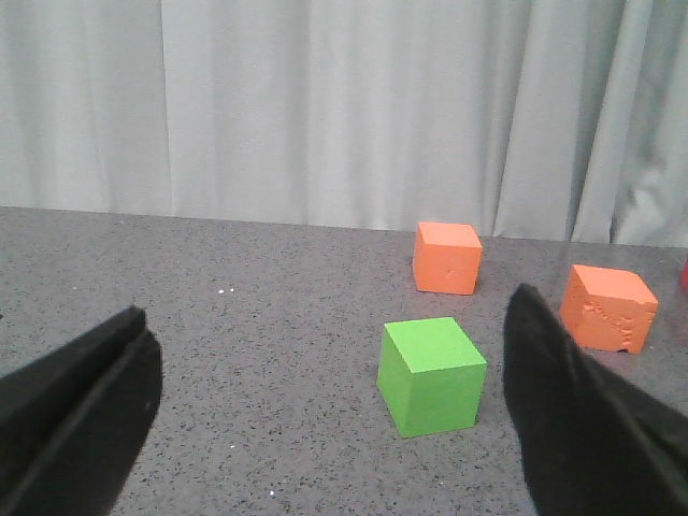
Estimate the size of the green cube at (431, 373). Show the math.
Real size ≈ 8.4 cm
Opposite edges: (427, 320), (437, 432)
Size in the image = sqrt((437 - 427)^2 + (432 - 320)^2) = 112 px
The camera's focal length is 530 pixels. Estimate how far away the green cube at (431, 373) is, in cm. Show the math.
Distance = focal length * real size / size in the image = 530 * 8.4 / 112 = 39.8 cm
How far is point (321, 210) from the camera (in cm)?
72.6
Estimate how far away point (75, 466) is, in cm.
7.2
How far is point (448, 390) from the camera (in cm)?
38.5
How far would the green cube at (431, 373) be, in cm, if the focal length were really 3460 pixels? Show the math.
Distance = focal length * real size / size in the image = 3460 * 8.4 / 112 = 259.5 cm
